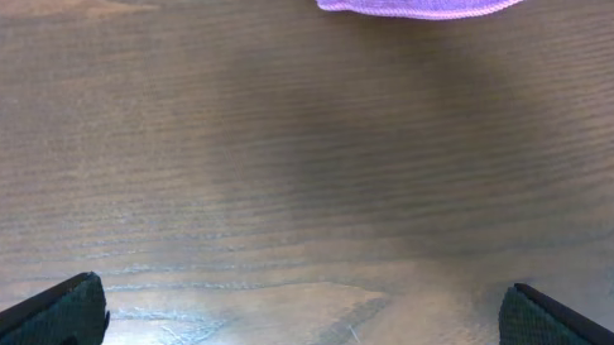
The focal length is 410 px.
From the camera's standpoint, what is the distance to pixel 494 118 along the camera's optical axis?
0.786 ft

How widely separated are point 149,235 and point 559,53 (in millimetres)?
263

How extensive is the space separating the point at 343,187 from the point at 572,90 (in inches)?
6.04

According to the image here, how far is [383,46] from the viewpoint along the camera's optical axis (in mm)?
244

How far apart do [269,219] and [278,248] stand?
0.052 ft

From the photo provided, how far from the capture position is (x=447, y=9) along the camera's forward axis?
0.24 m

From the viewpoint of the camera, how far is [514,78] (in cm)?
24.5

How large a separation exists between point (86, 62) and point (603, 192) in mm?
305

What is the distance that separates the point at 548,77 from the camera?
0.25 meters

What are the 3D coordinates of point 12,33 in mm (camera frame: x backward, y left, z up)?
(-231, 171, 80)

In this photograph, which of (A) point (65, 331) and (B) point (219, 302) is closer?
(A) point (65, 331)

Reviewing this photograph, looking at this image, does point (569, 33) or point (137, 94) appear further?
point (569, 33)

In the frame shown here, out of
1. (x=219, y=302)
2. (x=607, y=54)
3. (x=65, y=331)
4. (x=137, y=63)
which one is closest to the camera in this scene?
(x=65, y=331)

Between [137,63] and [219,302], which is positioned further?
[137,63]

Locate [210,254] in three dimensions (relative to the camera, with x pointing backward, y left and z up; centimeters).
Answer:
(-21.4, 5.0, -4.3)

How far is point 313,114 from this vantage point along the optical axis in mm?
233

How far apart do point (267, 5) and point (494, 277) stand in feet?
0.66

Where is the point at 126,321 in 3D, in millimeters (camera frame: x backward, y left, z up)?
(-205, 90, -75)

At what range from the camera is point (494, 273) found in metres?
0.22

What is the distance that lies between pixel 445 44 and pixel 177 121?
0.540 ft

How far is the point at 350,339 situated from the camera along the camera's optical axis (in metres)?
0.21

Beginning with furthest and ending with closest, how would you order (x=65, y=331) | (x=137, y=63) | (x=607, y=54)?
(x=607, y=54) → (x=137, y=63) → (x=65, y=331)

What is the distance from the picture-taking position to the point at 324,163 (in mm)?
228
